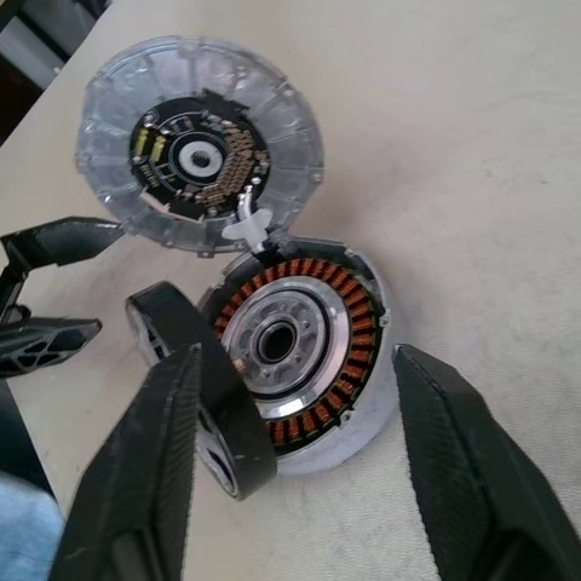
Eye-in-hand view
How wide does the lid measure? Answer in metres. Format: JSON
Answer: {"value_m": 0.082}
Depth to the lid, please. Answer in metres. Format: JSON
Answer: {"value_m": 0.169}
